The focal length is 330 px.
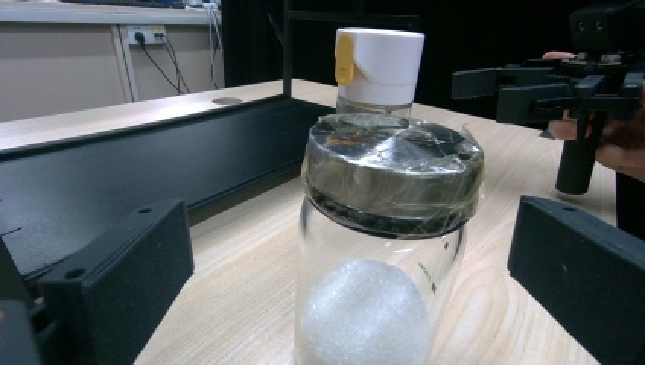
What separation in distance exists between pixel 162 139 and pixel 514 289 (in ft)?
1.143

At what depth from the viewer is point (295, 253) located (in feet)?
0.707

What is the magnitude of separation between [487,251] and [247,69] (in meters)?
1.548

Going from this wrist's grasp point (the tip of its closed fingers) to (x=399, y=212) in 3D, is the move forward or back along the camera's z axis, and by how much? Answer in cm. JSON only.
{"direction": "back", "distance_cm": 2.8}

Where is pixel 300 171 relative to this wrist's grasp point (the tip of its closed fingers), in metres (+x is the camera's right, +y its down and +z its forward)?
(-0.031, -0.019, 0.201)

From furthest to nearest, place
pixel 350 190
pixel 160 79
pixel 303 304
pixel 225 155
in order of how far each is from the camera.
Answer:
pixel 160 79
pixel 225 155
pixel 303 304
pixel 350 190

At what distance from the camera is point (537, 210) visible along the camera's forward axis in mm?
84

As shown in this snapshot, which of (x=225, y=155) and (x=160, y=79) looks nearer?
(x=225, y=155)

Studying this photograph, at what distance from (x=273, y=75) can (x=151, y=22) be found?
583 mm

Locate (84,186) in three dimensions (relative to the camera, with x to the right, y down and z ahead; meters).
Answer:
(-0.191, 0.003, 0.262)

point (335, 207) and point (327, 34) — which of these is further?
point (327, 34)

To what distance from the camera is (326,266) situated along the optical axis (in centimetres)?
10.4

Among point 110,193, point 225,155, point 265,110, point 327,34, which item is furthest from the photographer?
point 327,34

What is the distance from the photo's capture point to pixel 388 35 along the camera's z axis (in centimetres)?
21.4

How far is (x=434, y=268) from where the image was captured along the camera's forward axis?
0.319 feet

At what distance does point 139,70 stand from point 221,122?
1394mm

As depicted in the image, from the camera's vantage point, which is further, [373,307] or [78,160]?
[78,160]

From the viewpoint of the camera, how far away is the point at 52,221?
0.220m

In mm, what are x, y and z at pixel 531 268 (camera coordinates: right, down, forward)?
(55, 23, 87)

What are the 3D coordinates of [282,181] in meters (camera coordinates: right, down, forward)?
(-0.037, -0.001, 0.300)

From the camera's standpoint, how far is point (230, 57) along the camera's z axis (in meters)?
1.562

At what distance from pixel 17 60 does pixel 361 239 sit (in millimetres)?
1624

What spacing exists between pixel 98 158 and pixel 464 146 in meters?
0.324

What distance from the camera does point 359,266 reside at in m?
0.097

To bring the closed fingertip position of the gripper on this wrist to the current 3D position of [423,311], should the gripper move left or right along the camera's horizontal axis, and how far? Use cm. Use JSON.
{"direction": "right", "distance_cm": 2.3}

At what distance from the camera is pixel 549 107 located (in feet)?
0.752

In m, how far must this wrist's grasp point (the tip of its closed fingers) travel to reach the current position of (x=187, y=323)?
0.109
